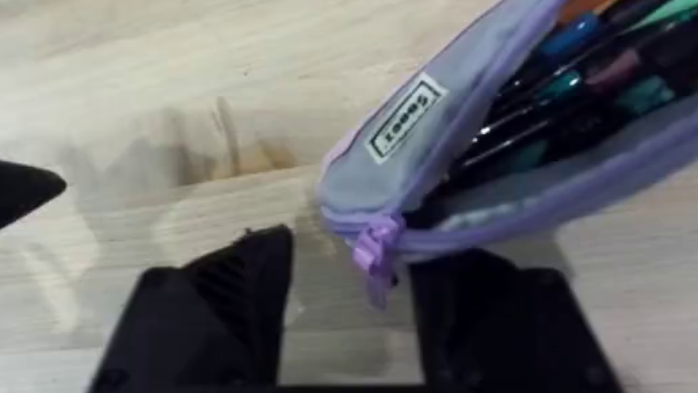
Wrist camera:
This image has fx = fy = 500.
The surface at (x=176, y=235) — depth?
11.5 inches.

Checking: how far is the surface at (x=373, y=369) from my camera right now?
10.5 inches.

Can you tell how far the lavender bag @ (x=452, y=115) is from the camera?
6.3 inches.

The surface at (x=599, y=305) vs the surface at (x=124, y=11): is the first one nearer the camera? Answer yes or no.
Yes.

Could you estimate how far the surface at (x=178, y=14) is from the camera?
11.2 inches.

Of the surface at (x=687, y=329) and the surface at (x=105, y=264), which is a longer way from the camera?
The surface at (x=105, y=264).

